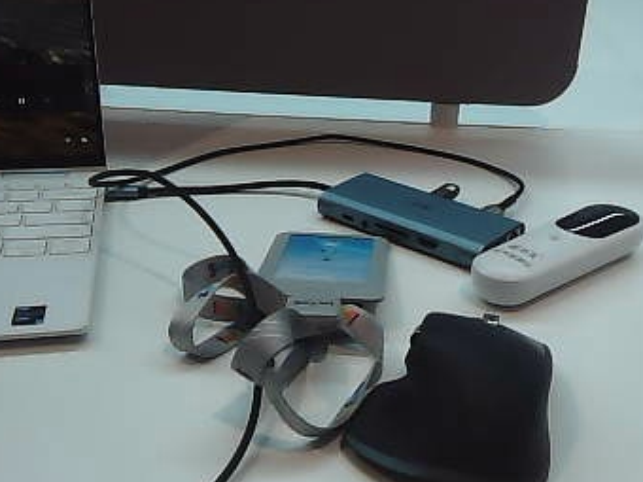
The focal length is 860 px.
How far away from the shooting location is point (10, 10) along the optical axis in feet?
1.916

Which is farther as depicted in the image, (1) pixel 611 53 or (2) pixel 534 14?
(1) pixel 611 53

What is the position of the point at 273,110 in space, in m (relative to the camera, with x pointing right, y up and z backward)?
(-0.040, 0.110, -0.746)

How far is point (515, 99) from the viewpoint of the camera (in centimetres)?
69.8

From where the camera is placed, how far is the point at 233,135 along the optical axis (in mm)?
689

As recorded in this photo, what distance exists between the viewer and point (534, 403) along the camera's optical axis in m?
0.323

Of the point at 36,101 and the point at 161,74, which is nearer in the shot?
the point at 36,101

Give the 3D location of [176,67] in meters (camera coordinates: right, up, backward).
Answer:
(-0.114, 0.137, -0.712)

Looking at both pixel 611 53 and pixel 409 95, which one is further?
pixel 611 53

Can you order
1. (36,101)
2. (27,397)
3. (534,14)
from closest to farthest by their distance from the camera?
(27,397)
(36,101)
(534,14)

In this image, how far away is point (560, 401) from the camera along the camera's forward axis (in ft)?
1.215

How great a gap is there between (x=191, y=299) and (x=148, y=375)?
0.040 meters

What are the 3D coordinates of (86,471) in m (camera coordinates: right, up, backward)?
(-0.090, -0.089, -0.330)

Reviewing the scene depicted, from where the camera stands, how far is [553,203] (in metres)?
0.576

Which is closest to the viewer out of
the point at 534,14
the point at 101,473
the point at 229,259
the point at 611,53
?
the point at 101,473

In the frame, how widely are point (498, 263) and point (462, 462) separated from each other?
0.535ft

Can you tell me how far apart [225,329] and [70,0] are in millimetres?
289

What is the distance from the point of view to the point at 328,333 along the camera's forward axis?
0.394 m

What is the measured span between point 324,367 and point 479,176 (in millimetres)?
273

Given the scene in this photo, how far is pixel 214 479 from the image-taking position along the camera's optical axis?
0.326m

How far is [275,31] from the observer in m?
0.691

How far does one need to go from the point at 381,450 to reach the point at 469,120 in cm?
46.5

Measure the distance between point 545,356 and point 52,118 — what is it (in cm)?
38.5
